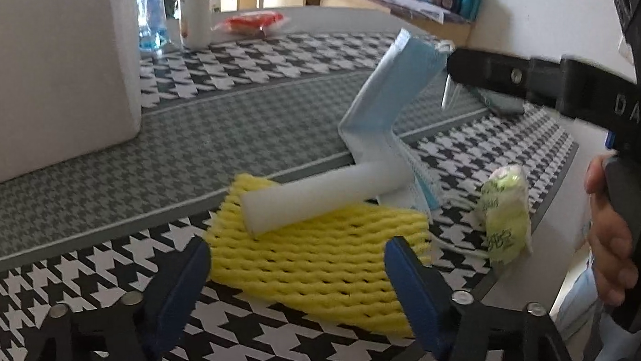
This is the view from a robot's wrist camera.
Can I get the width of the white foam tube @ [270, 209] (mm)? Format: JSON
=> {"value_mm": 20}
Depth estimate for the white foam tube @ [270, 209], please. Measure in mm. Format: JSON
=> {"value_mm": 132}
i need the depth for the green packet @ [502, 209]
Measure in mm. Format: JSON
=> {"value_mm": 142}
